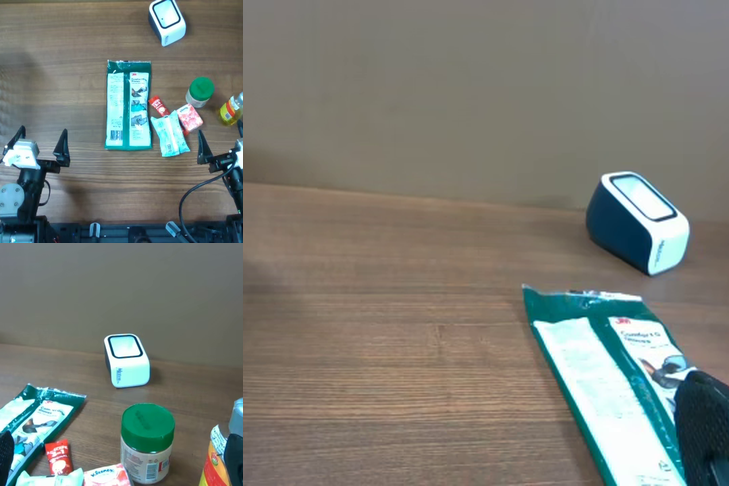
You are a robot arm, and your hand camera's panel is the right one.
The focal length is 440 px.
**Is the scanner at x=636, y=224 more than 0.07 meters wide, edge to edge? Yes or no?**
yes

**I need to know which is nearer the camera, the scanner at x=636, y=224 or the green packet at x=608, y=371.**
the green packet

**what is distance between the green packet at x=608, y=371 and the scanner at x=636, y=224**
0.235 meters

